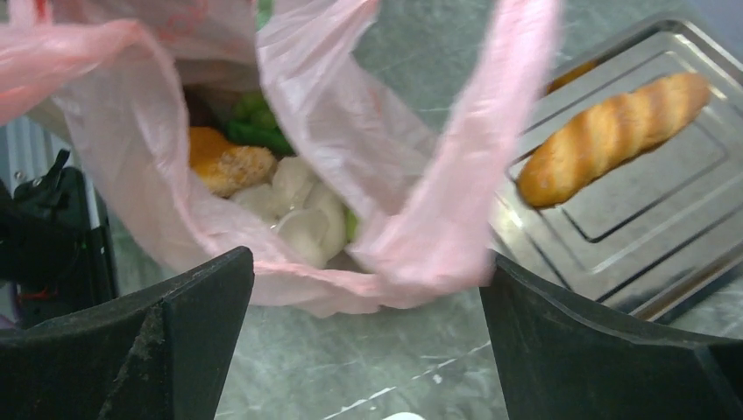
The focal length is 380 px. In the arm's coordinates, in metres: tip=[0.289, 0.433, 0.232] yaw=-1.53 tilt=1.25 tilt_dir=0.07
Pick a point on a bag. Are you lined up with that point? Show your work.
Bag: pixel (75, 61)
Going straight down, the gripper lands at: (392, 315)
Error right in the image ≈ -0.109 m
Error up in the image ≈ 0.069 m
Image right, in the arm's axes = (cos(yaw), sin(yaw)) = (cos(-1.53), sin(-1.53)) = (0.041, -0.999)
Image up, in the arm's axes = (-sin(yaw), cos(yaw)) = (0.999, 0.041)
Move = error right × image right + error up × image up = -0.109 × (0.041, -0.999) + 0.069 × (0.999, 0.041) = (0.064, 0.112) m
Goal = tip + move = (0.289, 0.433) + (0.064, 0.112) = (0.353, 0.545) m
Distance to move = √(0.064² + 0.112²) = 0.129 m
Lined up (within 0.02 m)? 0.129 ≥ 0.02, so no
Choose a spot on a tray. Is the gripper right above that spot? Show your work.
Tray: pixel (635, 244)
Going straight down, the gripper lands at: (392, 315)
Error right in the image ≈ 0.230 m
Error up in the image ≈ 0.063 m
Image right, in the arm's axes = (cos(yaw), sin(yaw)) = (cos(-1.53), sin(-1.53)) = (0.041, -0.999)
Image up, in the arm's axes = (-sin(yaw), cos(yaw)) = (0.999, 0.041)
Move = error right × image right + error up × image up = 0.230 × (0.041, -0.999) + 0.063 × (0.999, 0.041) = (0.072, -0.227) m
Goal = tip + move = (0.289, 0.433) + (0.072, -0.227) = (0.361, 0.206) m
Distance to move = √(0.072² + (-0.227)²) = 0.238 m
Lined up (within 0.02 m)? 0.238 ≥ 0.02, so no
